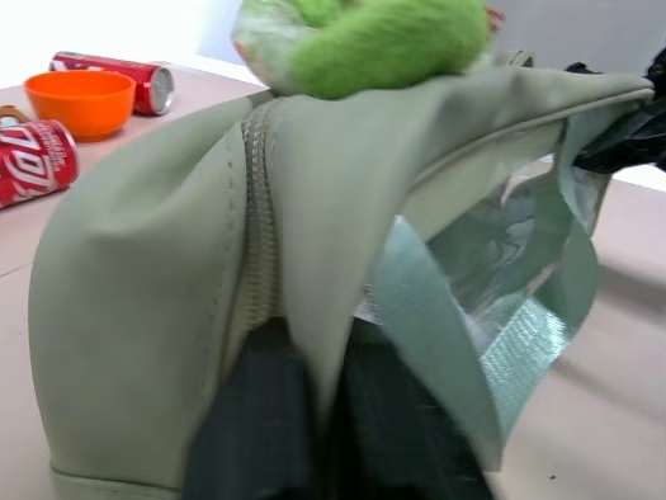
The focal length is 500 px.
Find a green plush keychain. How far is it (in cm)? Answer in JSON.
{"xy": [331, 50], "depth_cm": 11.1}
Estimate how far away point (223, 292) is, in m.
0.096
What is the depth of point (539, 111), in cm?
14.6
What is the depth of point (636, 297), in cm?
35.0
